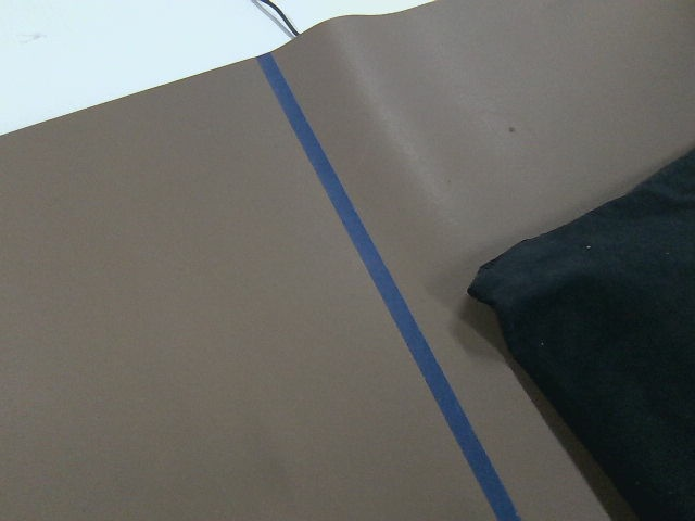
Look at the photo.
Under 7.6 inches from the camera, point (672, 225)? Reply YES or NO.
NO.
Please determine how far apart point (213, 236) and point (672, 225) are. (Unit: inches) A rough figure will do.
10 inches.
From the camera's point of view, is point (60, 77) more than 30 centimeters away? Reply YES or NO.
YES.
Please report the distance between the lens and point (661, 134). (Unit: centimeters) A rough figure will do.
32 centimeters.
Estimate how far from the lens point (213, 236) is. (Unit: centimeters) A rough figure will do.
28 centimeters.
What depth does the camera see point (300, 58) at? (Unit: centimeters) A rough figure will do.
33 centimeters.
